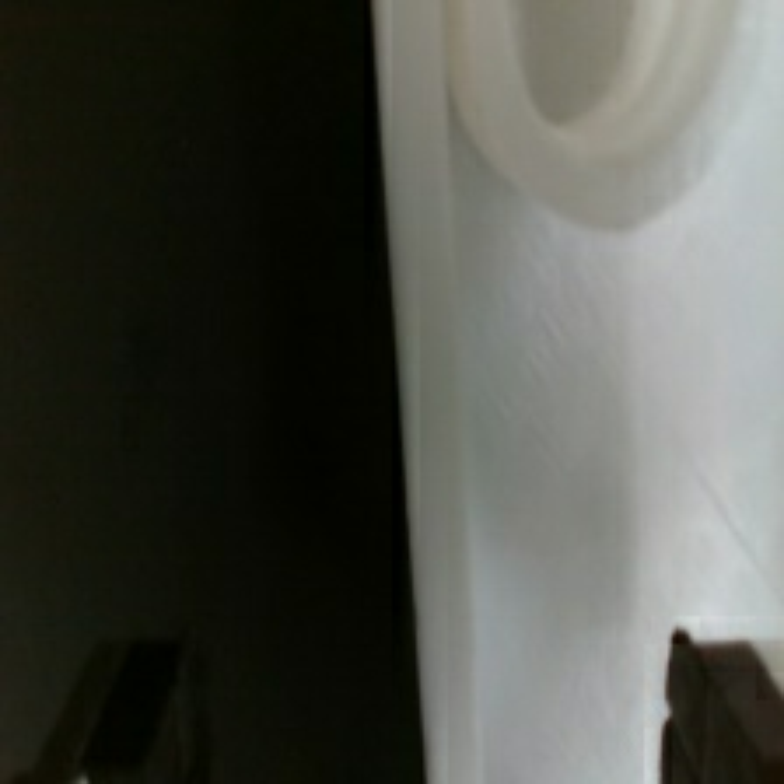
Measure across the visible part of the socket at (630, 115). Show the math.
Actual span ≈ 4.4 cm
Opposite edges: (460, 115), (736, 115)
Span in the image = 736 - 460 = 276 px
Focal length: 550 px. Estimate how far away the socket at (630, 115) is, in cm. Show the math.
Depth = focal length * actual span / span in the image = 550 * 4.4 / 276 = 8.8 cm
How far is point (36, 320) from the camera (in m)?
0.09
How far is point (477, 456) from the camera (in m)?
0.09
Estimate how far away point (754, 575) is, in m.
0.10
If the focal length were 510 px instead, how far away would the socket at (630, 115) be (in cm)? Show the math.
Depth = focal length * actual span / span in the image = 510 * 4.4 / 276 = 8.1 cm
